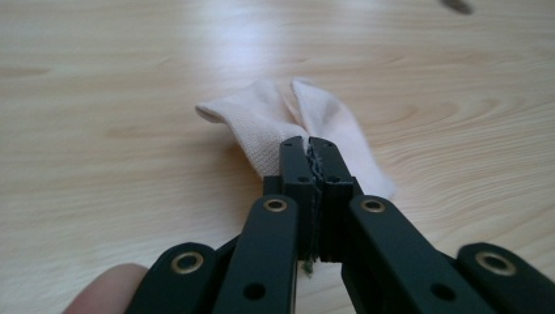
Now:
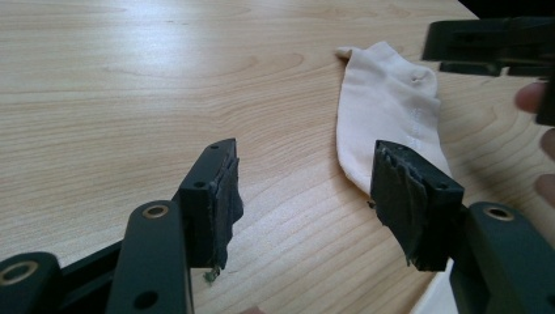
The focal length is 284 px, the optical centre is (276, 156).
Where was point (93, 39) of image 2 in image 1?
[286, 88]
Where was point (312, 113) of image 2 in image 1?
[472, 166]
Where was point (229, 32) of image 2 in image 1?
[387, 80]
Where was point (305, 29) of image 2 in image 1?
[453, 76]
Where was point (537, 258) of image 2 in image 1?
on the gripper
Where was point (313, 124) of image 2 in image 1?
[475, 178]
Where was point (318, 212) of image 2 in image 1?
hidden
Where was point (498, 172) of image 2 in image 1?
out of view
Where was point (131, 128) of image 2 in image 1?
hidden
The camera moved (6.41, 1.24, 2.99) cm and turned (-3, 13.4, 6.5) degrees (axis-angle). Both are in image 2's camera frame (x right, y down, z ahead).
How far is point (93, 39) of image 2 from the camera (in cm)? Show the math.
Same point in image 1: (286, 88)
Lens distortion: small
With the camera's turn undone = (286, 88) rotated by (3, -13.4, -6.5) degrees = (210, 73)
Shift in x = 210 - 93 = 117 px
Pixels from centre = 210 - 276 = -66 px
Depth = (focal length * move right - pixels from centre * move ahead) / shift = (284 * 6.41 - (-66) * 2.99) / 117 = (1820.44 - (-197.34)) / 117 = 2017.78 / 117 = 17.2 cm
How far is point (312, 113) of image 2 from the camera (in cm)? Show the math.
Same point in image 1: (472, 166)
Lens distortion: small
With the camera's turn undone = (472, 166) rotated by (3, -13.4, -6.5) degrees = (386, 135)
Shift in x = 386 - 312 = 74 px
Pixels from centre = 386 - 276 = 110 px
Depth = (focal length * move right - pixels from centre * move ahead) / shift = (284 * 6.41 - 110 * 2.99) / 74 = (1820.44 - 328.9) / 74 = 1491.54 / 74 = 20.2 cm
